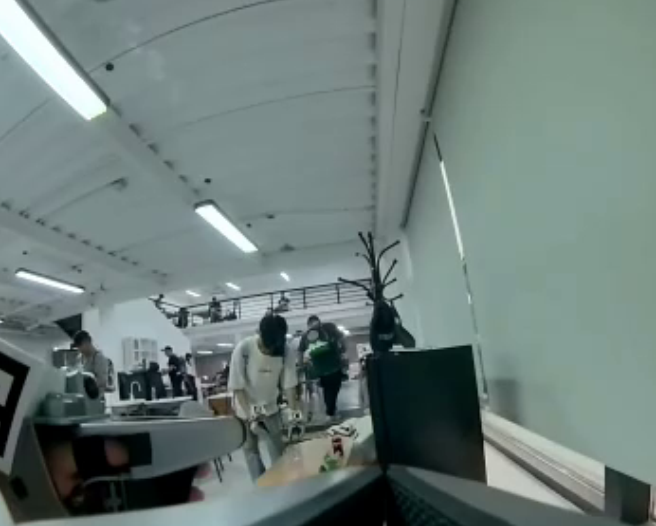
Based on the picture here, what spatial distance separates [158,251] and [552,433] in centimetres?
472.2

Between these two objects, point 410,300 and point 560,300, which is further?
point 410,300

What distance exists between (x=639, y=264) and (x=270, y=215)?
3.574m

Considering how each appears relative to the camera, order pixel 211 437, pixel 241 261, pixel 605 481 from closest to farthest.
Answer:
pixel 211 437
pixel 605 481
pixel 241 261

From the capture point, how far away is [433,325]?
236.6 centimetres

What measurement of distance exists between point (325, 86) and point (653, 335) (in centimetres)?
227.0

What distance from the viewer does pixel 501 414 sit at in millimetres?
1031

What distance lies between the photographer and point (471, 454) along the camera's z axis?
78.2 centimetres

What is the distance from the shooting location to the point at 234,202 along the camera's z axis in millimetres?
3266

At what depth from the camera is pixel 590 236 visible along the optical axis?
52.2 cm

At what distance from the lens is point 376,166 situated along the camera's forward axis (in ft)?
9.408

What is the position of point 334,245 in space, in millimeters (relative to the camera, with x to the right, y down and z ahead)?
(97, -266, 4510)

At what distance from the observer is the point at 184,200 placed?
9.485ft

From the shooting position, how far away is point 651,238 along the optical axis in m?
0.342

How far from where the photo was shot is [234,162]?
2.668 metres

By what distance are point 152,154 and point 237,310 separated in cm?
360.5

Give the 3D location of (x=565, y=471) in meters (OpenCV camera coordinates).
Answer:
(0.941, 0.818, 0.688)

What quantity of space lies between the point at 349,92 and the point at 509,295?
6.039 ft

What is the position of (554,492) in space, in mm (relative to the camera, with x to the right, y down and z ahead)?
(849, 864, 640)

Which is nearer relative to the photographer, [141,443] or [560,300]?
[141,443]

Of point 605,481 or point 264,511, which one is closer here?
point 264,511

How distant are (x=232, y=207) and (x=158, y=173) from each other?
0.993m

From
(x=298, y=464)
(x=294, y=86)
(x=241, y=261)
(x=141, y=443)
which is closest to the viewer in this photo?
(x=141, y=443)
